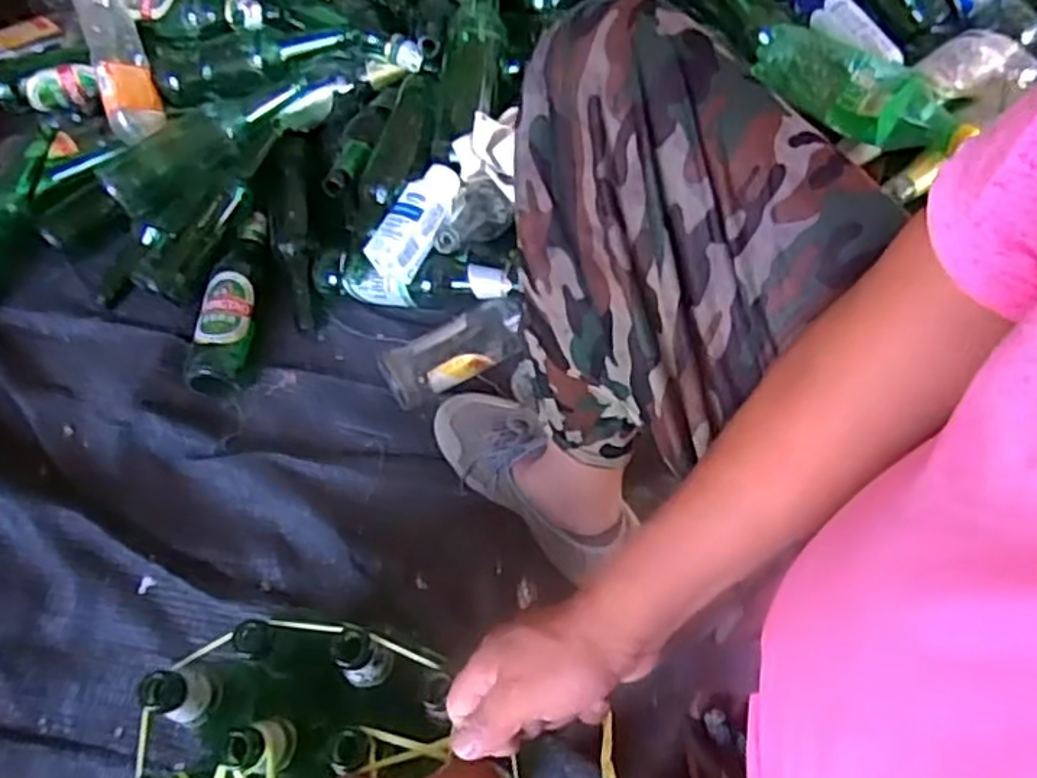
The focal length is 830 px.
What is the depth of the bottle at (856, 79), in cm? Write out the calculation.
Endpoints: (756, 52), (956, 134)
Real size ≈ 21.7 cm
Size in pixels = √((956 − 756)² + (134 − 52)²) = 216 px
Distance = focal length × real size / size in pixels = 830 × 21.7 / 216 = 83.4 cm
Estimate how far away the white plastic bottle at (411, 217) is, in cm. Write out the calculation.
Endpoints: (449, 167), (380, 274)
Real size ≈ 14.3 cm
Size in pixels = √((449 − 380)² + (274 − 167)²) = 127 px
Distance = focal length × real size / size in pixels = 830 × 14.3 / 127 = 93.5 cm
